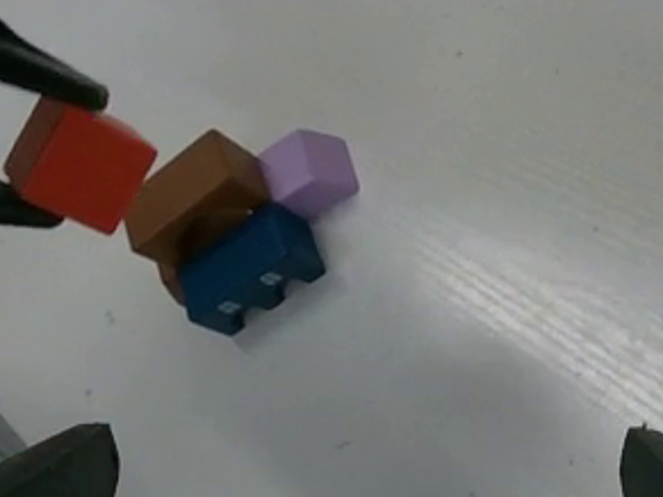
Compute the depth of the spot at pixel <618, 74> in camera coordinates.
357 millimeters
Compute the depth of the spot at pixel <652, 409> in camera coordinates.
306 millimeters
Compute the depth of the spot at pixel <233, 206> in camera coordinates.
398 millimeters
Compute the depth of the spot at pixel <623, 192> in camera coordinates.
339 millimeters
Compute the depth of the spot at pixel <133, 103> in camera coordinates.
519 millimeters
